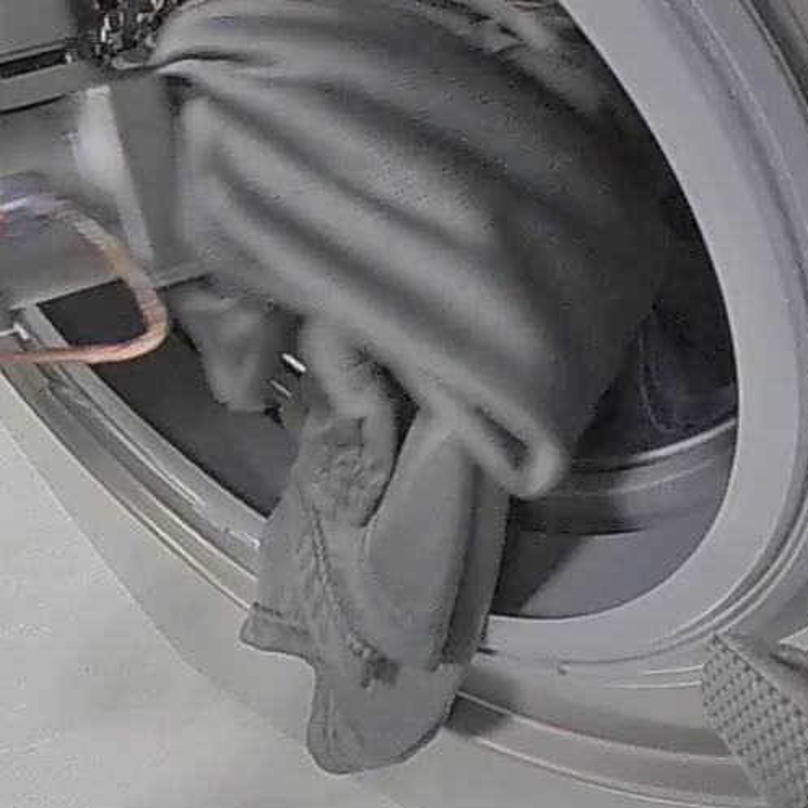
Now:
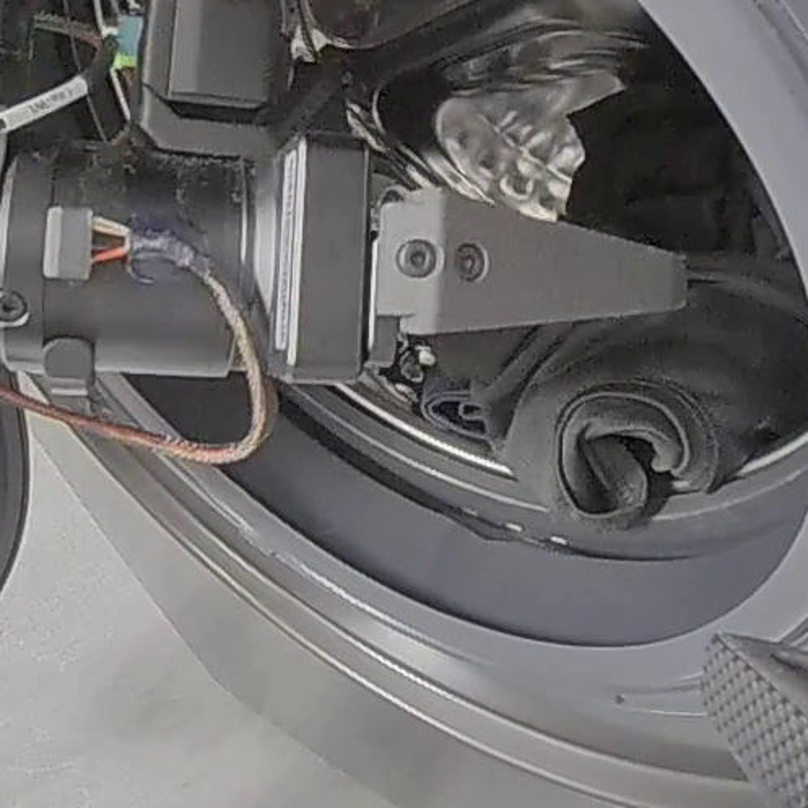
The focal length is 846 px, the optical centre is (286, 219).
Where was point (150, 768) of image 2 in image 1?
[119, 746]
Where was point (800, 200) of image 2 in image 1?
[701, 172]
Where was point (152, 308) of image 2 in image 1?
moved
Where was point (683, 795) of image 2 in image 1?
[630, 767]
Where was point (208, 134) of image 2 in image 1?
moved
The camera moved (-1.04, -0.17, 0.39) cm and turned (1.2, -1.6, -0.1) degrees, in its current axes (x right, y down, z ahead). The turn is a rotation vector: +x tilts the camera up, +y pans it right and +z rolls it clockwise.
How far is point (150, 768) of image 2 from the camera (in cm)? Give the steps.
In image 1: (119, 746)
Lens distortion: too large to triangulate
Depth ≈ 59.7 cm
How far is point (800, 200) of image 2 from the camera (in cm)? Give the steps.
In image 1: (701, 172)
Lens distortion: too large to triangulate
Depth ≈ 11.1 cm
